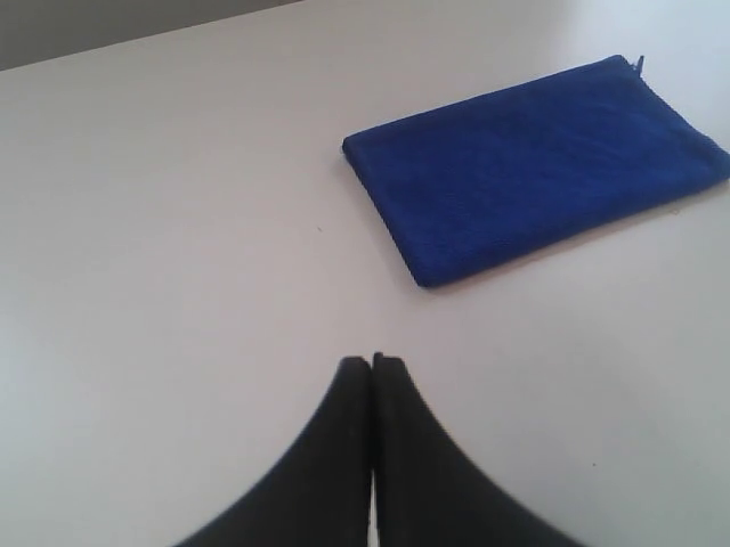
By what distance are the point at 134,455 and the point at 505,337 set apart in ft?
0.835

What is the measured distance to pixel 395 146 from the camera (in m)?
0.503

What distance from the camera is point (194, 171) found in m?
0.514

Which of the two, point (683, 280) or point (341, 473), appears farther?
point (683, 280)

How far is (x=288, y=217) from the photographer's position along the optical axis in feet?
1.558

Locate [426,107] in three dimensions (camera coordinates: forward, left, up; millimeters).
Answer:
(556, -62, 139)

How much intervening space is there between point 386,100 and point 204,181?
197 millimetres

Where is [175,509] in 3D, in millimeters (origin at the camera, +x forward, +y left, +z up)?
(331, 110, -153)

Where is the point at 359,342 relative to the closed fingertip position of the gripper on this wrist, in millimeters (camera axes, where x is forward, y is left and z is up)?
(277, 4, -35)

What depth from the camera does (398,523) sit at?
0.064 metres

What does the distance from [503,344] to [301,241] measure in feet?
0.583

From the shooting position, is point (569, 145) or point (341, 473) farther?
point (569, 145)

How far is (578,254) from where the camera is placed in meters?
0.441

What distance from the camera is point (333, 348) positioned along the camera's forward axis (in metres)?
0.394

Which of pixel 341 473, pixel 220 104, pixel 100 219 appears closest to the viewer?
pixel 341 473

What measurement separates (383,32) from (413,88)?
0.109 meters

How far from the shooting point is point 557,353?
15.18 inches

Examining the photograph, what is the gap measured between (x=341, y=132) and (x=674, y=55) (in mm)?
365

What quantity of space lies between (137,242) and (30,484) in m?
0.191

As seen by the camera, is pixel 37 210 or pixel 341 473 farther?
pixel 37 210

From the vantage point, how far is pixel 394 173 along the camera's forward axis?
48.1 cm

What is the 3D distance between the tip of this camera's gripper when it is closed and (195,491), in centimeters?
26.5

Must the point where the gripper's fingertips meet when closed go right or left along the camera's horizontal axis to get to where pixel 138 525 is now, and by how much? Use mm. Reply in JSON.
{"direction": "left", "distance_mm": 131}

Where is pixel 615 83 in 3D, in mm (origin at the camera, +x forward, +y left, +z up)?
(554, -246, 161)

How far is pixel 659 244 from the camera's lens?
0.445 metres

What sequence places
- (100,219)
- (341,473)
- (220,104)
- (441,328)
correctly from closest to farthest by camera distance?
(341,473)
(441,328)
(100,219)
(220,104)

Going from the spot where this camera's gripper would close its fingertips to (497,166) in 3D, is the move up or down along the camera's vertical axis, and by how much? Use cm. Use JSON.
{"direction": "up", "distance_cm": 10.2}
